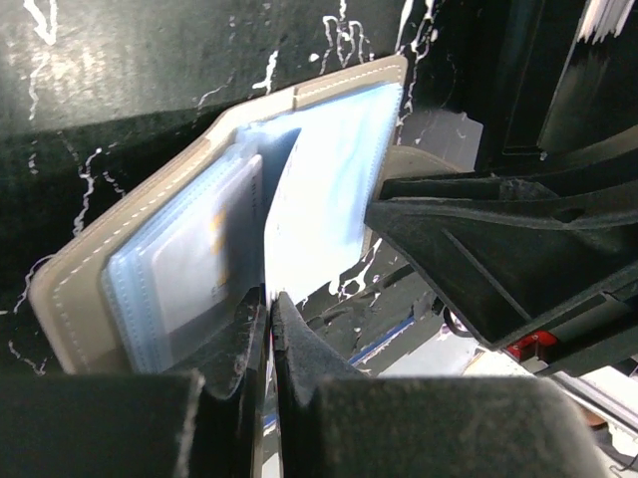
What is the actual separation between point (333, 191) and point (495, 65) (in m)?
0.096

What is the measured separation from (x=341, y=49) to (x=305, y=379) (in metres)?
0.117

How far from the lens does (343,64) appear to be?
153 millimetres

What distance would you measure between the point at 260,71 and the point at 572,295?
13.7 centimetres

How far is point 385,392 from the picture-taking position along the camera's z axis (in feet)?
0.110

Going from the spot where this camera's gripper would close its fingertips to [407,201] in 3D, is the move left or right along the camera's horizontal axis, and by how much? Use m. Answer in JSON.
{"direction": "right", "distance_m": 0.055}

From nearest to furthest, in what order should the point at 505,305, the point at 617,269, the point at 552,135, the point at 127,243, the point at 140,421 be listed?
the point at 140,421 → the point at 127,243 → the point at 617,269 → the point at 505,305 → the point at 552,135

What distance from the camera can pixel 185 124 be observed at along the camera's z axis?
0.384 ft

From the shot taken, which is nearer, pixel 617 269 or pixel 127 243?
pixel 127 243

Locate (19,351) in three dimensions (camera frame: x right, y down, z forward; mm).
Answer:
(-84, 32, 112)

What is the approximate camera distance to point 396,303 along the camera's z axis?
1.100 feet

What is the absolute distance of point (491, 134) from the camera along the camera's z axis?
0.213 meters

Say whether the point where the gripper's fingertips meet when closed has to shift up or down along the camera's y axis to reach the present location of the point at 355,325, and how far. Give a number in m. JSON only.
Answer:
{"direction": "down", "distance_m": 0.039}

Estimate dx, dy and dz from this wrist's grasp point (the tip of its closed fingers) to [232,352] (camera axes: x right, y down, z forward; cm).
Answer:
(0.0, 0.4, -6.1)

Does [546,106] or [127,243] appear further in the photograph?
[546,106]

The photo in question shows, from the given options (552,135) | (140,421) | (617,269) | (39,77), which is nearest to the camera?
(140,421)

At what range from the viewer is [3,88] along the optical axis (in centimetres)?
8.0

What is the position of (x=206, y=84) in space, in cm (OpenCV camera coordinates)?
(-3.1, -4.2, 11.6)

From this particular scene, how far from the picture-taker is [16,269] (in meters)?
0.100

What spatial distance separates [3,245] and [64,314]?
23 mm

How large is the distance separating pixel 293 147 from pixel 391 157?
0.072 metres

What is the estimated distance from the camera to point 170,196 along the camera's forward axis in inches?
4.60

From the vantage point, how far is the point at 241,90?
12.5 centimetres

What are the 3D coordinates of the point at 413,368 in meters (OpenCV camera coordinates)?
(0.104, 0.146, 0.494)

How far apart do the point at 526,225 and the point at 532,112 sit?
2.74 inches

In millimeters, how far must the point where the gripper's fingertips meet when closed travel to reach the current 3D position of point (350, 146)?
63
